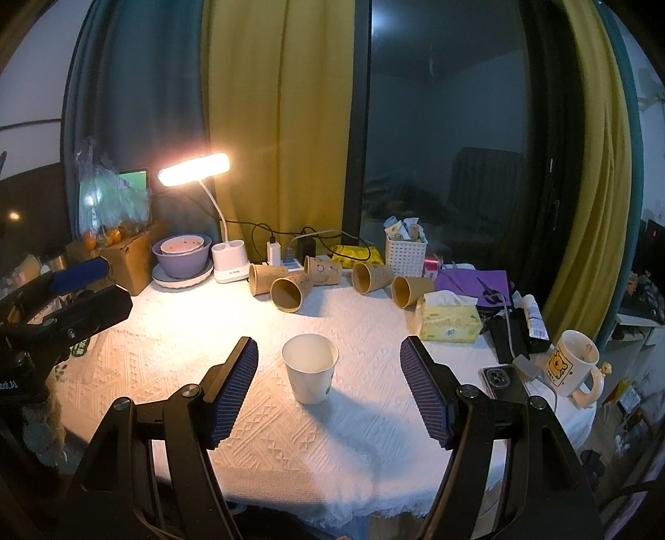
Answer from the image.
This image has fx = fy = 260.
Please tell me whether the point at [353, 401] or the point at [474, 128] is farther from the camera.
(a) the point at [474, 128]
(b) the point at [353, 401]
(a)

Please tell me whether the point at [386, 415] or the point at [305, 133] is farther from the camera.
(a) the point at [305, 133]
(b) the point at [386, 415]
(a)

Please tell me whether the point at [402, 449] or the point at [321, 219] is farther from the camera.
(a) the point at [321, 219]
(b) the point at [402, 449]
(a)

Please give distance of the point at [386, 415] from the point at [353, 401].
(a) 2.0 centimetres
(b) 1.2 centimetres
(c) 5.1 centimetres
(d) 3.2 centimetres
(c)

